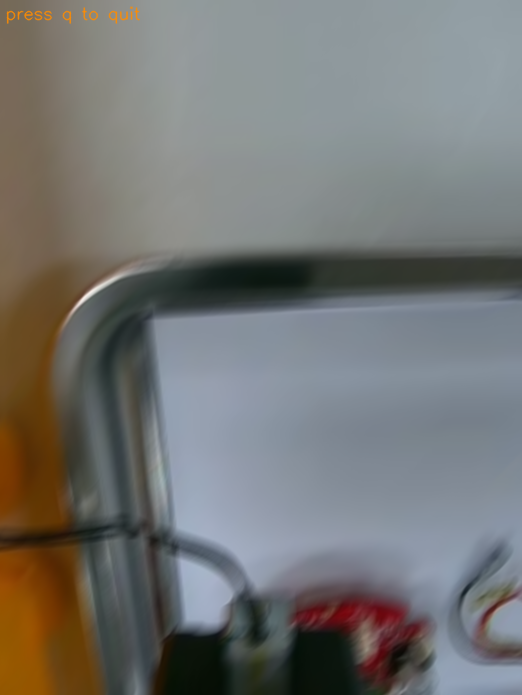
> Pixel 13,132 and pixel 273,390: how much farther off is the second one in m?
Approx. 0.033 m
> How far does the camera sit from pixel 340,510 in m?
Approx. 0.228 m
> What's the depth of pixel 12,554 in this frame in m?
Approx. 0.209 m
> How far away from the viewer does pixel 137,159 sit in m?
Approx. 0.179 m
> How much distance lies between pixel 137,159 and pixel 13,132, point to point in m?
Approx. 0.036 m
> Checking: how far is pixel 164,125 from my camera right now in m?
Approx. 0.177 m
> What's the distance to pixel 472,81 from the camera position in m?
Approx. 0.182 m
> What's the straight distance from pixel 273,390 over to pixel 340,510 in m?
Approx. 0.061 m
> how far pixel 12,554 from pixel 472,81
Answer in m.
Approx. 0.226 m
